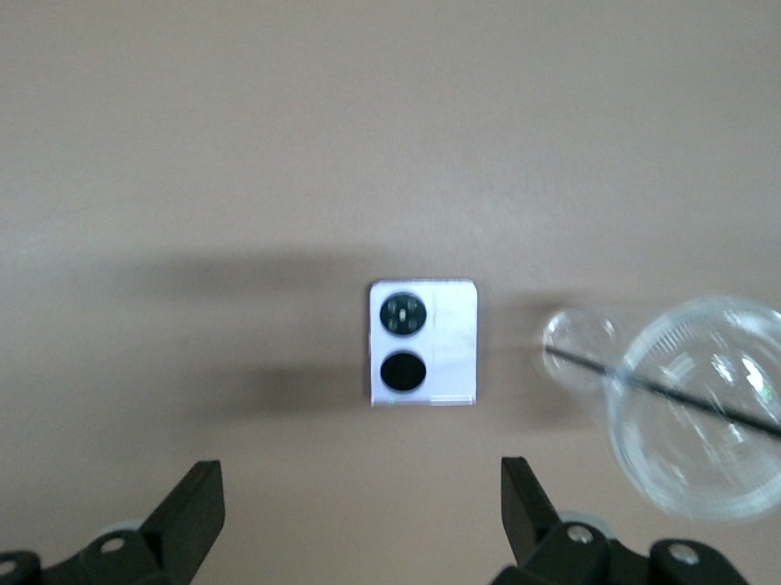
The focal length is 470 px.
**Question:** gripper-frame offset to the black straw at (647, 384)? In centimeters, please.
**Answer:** 12.2 cm right, then 1.6 cm up, then 4.1 cm forward

